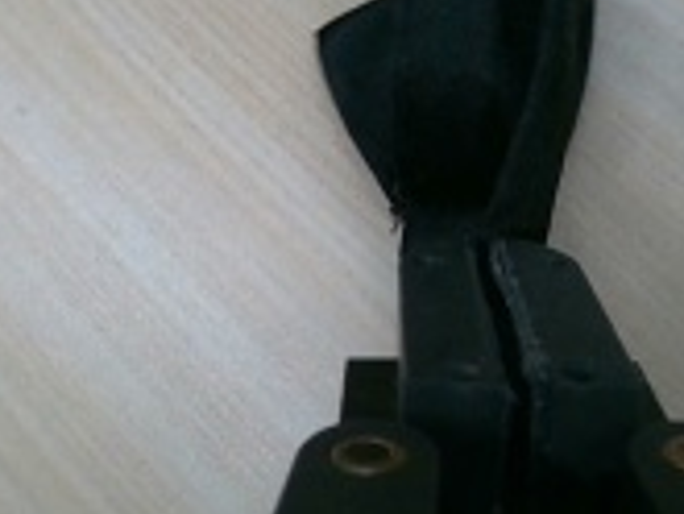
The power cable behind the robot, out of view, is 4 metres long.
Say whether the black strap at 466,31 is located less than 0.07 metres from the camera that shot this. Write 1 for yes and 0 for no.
0

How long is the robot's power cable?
4 metres

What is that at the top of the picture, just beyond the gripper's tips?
It's a piece of dark, folded fabric.

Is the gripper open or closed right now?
It's closed, or very nearly so, with only a narrow gap between its jaws.

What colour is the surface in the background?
Light beige with pale streaks

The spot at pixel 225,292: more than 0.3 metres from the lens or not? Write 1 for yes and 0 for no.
0

